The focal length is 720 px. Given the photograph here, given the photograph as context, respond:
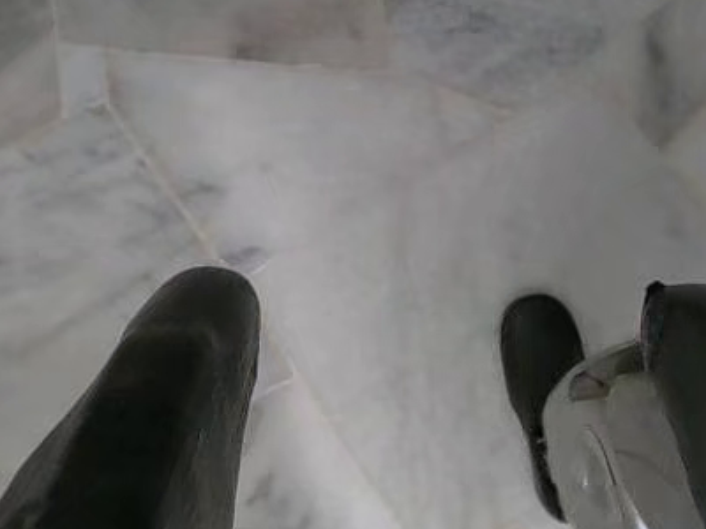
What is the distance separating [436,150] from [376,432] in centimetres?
26.3

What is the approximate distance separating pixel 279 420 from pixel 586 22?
0.458 meters

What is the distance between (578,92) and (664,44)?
86 mm

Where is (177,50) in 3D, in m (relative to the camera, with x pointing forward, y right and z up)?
(0.678, -0.166, 0.203)

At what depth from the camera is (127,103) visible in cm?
68.8

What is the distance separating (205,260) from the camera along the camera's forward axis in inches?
26.82

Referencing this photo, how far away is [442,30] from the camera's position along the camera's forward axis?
0.638 meters

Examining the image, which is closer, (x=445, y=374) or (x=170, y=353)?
(x=170, y=353)

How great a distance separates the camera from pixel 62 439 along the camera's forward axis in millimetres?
65

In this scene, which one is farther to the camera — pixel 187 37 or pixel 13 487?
pixel 187 37

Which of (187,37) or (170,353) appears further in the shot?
(187,37)

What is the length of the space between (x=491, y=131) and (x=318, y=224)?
0.179 metres

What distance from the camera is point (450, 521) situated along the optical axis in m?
0.654

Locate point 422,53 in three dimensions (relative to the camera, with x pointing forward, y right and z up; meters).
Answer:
(0.642, 0.064, 0.192)

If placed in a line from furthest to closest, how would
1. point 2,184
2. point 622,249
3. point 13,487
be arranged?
point 2,184
point 622,249
point 13,487

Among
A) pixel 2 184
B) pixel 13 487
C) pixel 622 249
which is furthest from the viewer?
pixel 2 184

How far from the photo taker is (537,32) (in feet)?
2.054

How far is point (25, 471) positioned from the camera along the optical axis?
6.5cm

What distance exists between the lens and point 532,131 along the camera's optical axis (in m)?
0.630

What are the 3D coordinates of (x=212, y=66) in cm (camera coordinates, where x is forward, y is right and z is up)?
(67.3, -13.1, 18.7)

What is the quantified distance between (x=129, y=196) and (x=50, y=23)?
18.7 centimetres

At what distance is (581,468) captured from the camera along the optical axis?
31.9 centimetres

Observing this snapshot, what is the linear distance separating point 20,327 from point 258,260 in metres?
0.249
